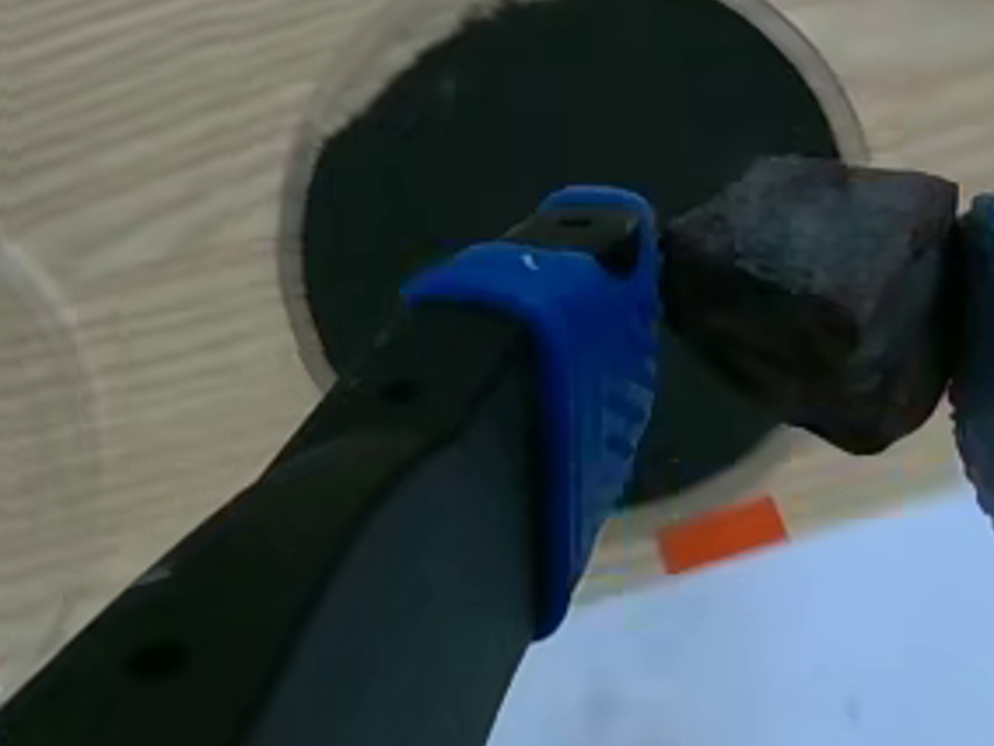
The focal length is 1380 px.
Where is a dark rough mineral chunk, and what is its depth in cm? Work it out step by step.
Pixel: (806, 281)
Endpoints: (665, 294), (952, 314)
Size in pixels = sqrt((952 - 665)^2 + (314 - 294)^2) = 288 px
Real size: about 3.0 cm
Distance = focal length * real size / size in pixels = 1380 * 3.0 / 288 = 14.4 cm
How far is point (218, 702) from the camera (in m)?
0.074
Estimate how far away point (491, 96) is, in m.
0.213
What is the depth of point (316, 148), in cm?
21.0
